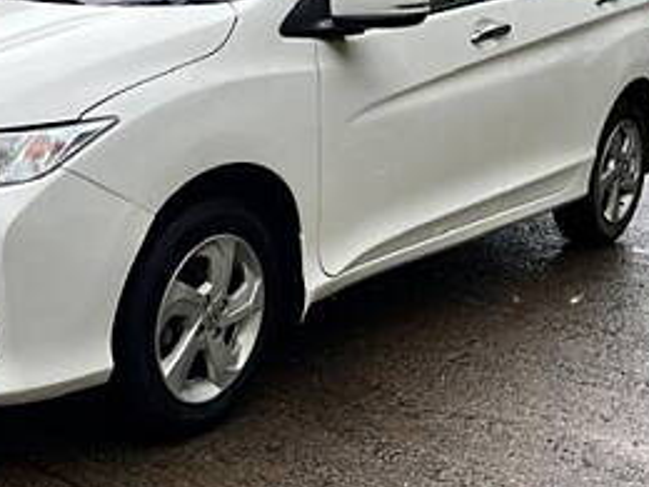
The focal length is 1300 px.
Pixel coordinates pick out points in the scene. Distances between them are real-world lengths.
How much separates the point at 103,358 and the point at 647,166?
3.37 metres

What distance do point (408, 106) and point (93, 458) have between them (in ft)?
4.79

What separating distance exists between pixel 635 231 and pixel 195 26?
3.25 m

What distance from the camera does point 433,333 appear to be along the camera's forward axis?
14.6 ft

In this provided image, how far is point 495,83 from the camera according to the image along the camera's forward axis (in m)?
4.42

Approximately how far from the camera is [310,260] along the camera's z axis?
368 cm

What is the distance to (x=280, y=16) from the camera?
139 inches

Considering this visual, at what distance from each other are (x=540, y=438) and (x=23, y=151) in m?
1.66

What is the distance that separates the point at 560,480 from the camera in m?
3.42

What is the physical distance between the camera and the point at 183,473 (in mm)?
3246

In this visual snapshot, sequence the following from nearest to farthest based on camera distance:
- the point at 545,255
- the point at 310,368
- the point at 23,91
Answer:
1. the point at 23,91
2. the point at 310,368
3. the point at 545,255

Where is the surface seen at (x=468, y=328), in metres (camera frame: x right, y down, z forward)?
(0.48, 0.29, 4.53)

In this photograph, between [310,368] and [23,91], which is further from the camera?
[310,368]

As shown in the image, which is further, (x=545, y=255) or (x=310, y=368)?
(x=545, y=255)

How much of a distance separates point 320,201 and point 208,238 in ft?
1.53

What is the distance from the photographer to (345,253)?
382cm

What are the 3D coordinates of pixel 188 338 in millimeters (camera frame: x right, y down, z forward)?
(-351, 244, 3333)

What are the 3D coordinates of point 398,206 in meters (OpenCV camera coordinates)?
(0.22, -0.12, 4.03)

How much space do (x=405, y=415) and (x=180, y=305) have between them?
0.81 m

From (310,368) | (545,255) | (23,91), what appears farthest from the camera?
(545,255)

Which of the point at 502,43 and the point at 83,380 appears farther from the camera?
the point at 502,43

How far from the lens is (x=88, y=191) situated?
2.93 meters

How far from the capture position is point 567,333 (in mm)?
4556
